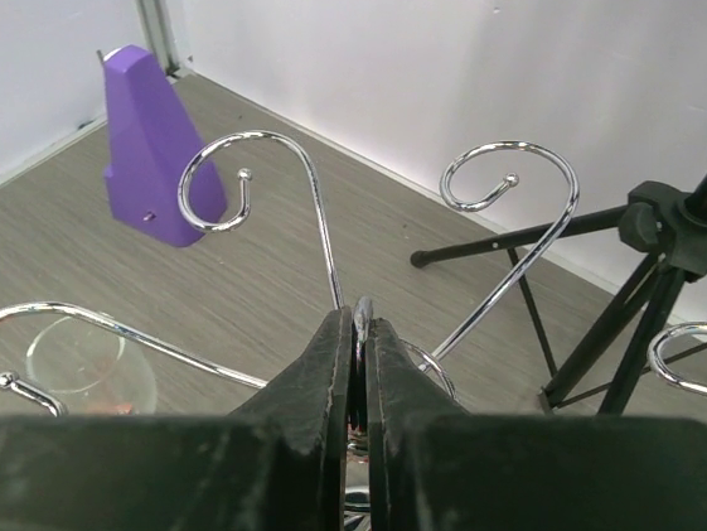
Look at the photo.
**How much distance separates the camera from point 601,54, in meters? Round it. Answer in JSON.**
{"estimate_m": 0.47}

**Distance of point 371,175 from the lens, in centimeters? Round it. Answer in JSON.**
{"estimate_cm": 70}

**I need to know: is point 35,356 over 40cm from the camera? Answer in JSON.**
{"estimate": false}

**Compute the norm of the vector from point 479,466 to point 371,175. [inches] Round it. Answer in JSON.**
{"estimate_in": 27}

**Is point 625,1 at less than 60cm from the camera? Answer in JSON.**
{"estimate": true}

